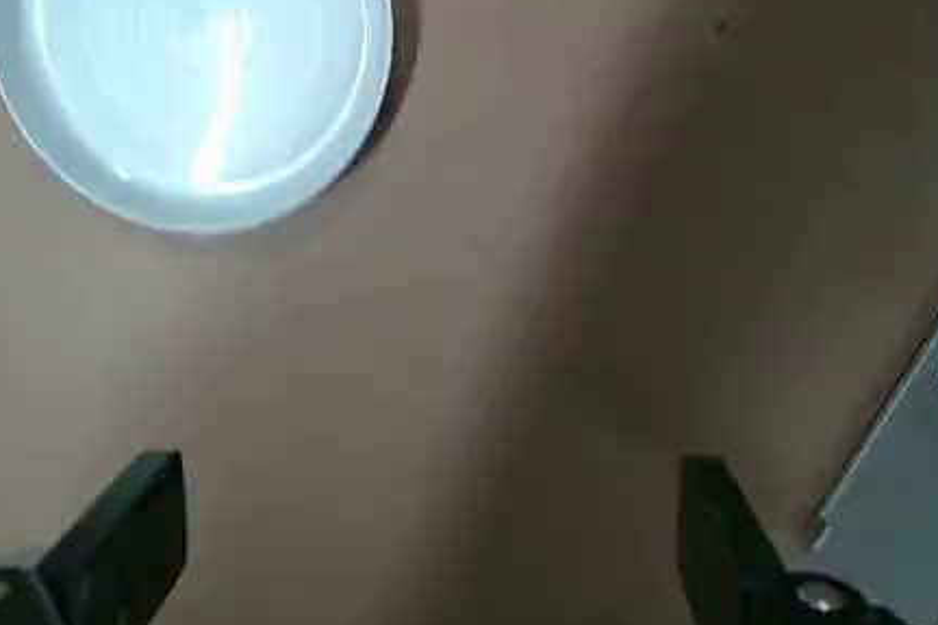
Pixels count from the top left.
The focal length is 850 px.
Operator: What tool-frame translation puts the tip on the gray plate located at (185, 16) in millimeters?
Robot: 130 to the left, then 102 up, then 238 forward
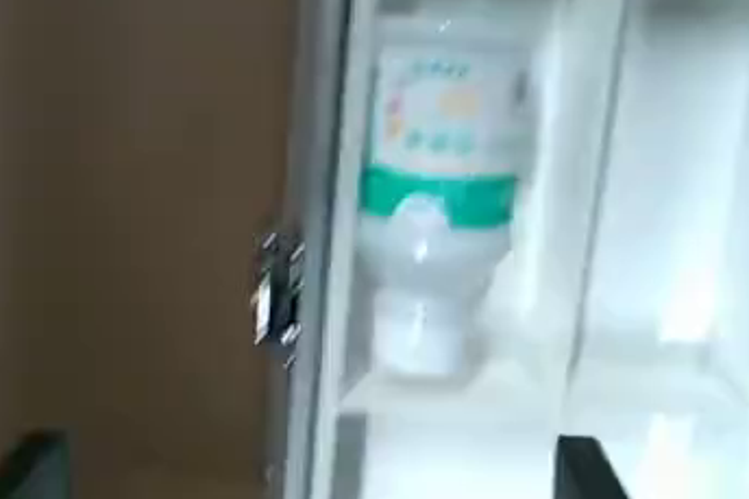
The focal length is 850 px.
Operator: What tool-frame translation puts the tip on the hydrogen peroxide located at (438, 188) in millimeters?
Robot: 27 to the right, then 39 up, then 69 forward
